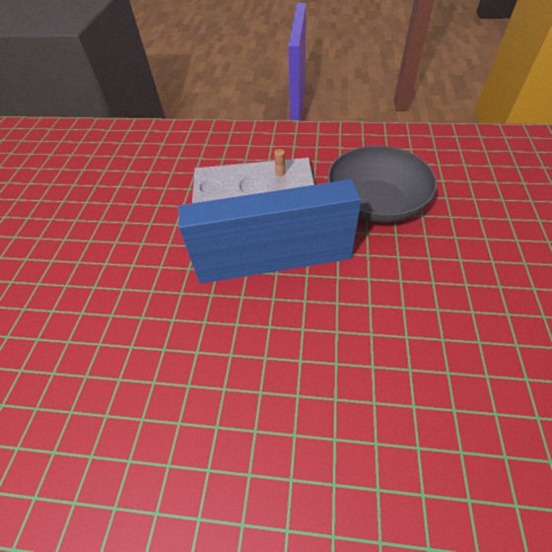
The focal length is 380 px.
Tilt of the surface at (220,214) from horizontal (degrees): 0
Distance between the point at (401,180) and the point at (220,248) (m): 0.217
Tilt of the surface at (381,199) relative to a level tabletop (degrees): 0
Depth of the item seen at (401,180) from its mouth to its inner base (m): 0.028
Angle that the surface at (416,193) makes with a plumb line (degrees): 51
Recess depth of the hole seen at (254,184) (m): 0.005
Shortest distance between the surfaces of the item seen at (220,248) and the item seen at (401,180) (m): 0.013
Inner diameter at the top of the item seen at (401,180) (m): 0.101
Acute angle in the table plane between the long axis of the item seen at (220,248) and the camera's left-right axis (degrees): 9
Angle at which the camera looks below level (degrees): 53
